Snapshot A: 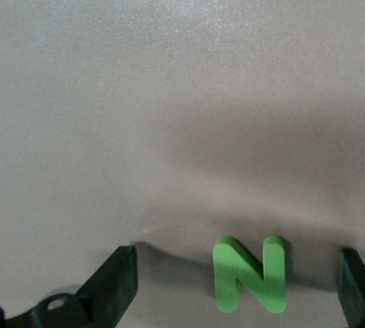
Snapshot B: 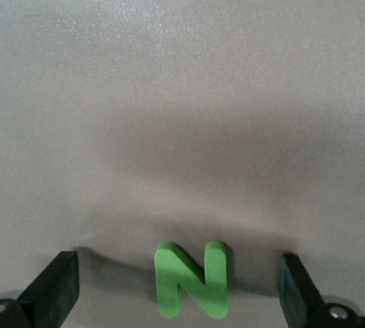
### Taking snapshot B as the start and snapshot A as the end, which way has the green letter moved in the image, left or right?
right

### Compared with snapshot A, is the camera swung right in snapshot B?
yes

